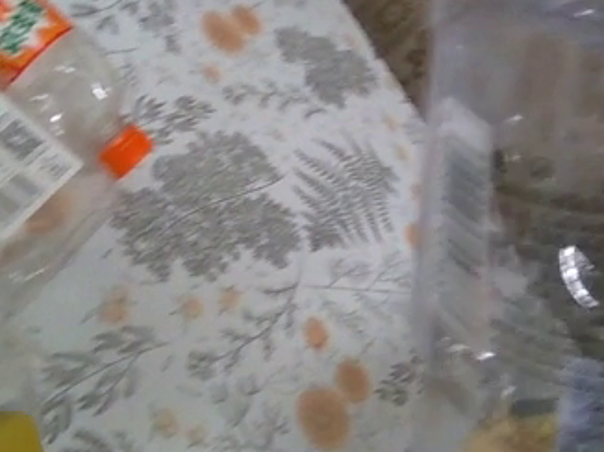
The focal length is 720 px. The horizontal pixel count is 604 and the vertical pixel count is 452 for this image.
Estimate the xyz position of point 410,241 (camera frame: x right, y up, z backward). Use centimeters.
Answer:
(9.1, -1.3, -60.1)

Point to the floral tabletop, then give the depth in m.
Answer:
(252, 234), 0.481 m

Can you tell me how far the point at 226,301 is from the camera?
43.9cm

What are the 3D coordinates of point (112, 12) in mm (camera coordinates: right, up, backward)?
(-128, 145, -498)

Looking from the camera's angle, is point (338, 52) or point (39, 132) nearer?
point (39, 132)

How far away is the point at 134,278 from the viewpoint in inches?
15.92

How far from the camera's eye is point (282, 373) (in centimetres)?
44.0

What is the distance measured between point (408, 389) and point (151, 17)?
320 millimetres

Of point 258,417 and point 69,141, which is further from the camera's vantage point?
point 258,417

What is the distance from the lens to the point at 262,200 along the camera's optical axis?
1.649ft

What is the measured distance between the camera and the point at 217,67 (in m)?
0.55

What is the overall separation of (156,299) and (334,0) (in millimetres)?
436

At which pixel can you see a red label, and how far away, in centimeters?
(6, 26), 36.0 centimeters

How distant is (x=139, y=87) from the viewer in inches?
18.86

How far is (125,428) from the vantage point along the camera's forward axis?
1.177 ft

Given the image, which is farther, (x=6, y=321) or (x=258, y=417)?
(x=258, y=417)

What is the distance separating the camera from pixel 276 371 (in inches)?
17.19

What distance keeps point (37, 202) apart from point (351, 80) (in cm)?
39.9

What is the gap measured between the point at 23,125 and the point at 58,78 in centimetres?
4.2
